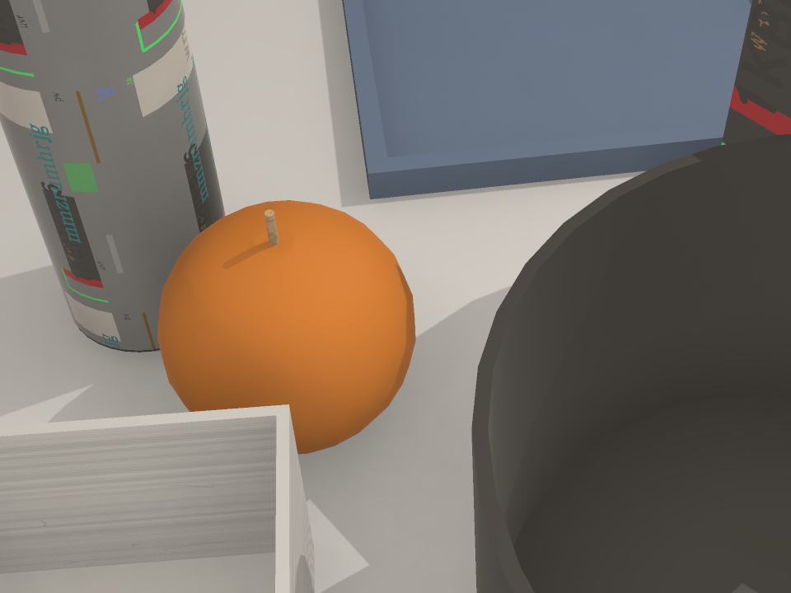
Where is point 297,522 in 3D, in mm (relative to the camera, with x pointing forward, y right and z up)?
(260, -22, -51)

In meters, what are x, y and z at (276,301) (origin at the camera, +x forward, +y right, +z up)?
(0.282, -0.029, -0.001)

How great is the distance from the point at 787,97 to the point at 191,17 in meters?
0.257

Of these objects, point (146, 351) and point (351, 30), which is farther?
point (351, 30)

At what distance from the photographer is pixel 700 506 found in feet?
0.994

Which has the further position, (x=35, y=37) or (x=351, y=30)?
(x=351, y=30)

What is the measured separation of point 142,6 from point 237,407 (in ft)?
0.326

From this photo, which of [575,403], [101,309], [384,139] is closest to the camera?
[575,403]

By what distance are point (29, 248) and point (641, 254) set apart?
0.213 meters

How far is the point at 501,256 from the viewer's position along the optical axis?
374 millimetres

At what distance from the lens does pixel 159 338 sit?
30.5 centimetres

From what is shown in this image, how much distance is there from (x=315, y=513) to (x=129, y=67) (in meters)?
0.126

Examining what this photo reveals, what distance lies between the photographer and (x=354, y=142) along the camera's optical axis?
416 mm

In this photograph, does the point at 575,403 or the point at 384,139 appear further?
the point at 384,139

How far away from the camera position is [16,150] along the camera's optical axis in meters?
0.300

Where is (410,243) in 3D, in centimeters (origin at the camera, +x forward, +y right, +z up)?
(38.0, 0.5, 1.7)

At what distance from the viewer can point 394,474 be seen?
31.9 centimetres

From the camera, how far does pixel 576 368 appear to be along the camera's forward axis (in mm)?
283

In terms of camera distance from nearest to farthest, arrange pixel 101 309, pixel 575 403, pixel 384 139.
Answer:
pixel 575 403 < pixel 101 309 < pixel 384 139

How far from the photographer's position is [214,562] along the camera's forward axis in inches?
11.76

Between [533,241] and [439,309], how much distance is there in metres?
0.043

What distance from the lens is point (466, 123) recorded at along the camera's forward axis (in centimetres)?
41.7

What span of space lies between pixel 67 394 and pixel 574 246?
0.556ft
